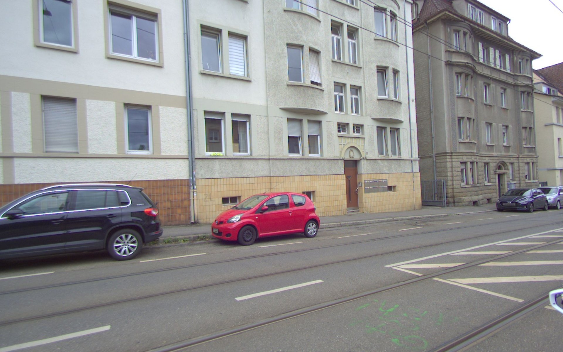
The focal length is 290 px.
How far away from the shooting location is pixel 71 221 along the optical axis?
6.02 m

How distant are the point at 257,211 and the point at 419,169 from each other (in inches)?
722

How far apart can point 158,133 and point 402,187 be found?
13801mm

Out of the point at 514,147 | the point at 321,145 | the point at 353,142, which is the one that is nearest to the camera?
the point at 321,145

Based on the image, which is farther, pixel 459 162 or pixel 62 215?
pixel 459 162

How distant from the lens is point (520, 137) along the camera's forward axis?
2757 cm

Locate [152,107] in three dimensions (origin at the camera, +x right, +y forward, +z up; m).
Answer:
(-4.73, 10.44, 2.46)

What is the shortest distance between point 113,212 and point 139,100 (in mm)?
5233

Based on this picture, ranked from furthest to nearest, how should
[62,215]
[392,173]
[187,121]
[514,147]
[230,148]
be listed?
[514,147] > [392,173] > [230,148] > [187,121] > [62,215]

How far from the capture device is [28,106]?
8655 millimetres

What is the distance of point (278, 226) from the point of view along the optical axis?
8773 mm

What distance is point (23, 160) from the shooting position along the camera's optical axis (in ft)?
28.1

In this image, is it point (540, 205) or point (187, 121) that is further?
point (540, 205)

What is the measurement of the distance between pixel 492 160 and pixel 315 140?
18.9 metres

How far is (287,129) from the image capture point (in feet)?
44.6

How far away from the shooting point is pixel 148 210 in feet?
22.6

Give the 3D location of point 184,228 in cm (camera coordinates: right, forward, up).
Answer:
(-336, 977, -163)

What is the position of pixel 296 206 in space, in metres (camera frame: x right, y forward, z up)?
(0.39, 9.19, -0.87)

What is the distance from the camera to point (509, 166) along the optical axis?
1053 inches

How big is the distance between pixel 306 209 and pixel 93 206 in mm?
5839

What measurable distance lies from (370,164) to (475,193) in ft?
37.9

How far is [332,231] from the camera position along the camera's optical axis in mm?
10115
